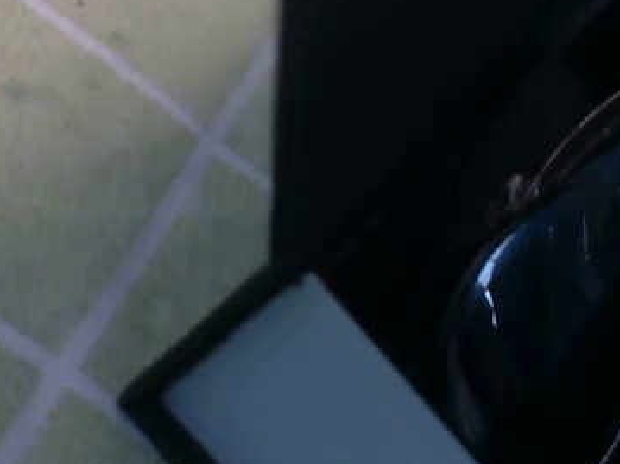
Operator: Camera distance of the spot at pixel x=235, y=25?
Robot: 16.8 centimetres.
Operator: Tell me which of the spot at pixel x=163, y=214 and the spot at pixel x=208, y=409 sits nearer to the lens.
Robot: The spot at pixel x=208, y=409.
Operator: What depth does the camera see the spot at pixel x=365, y=414 at?
Robot: 10.2 centimetres.
Operator: Find the distance between the spot at pixel x=106, y=249 and the camera.
Robot: 13.1 centimetres.
Operator: Tell me how far into the scene the spot at pixel x=88, y=218 sits, measured from the camera.
Robot: 13.2 centimetres.
Operator: Q: distance between the spot at pixel x=163, y=214 and the spot at pixel x=106, y=249?
Robot: 1.1 centimetres.
Operator: In three-dimensional space, how far apart are the spot at pixel x=88, y=218 and the spot at pixel x=208, y=409?
Robot: 3.2 centimetres.
Operator: The spot at pixel x=235, y=25 is how far from the spot at pixel x=73, y=285?
Robot: 6.1 centimetres.
